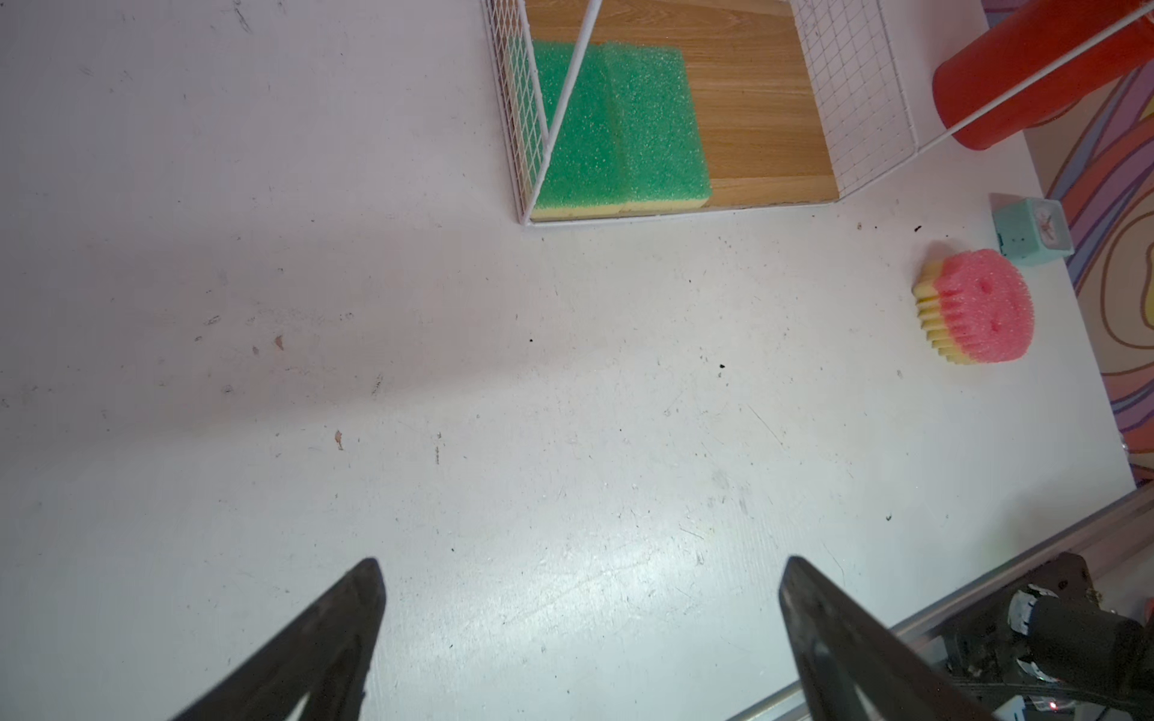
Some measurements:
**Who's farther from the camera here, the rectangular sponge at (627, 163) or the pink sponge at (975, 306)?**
The pink sponge.

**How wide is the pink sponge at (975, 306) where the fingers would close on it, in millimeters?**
99 millimeters.

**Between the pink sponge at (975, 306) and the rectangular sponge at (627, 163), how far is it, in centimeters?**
33.9 centimeters.

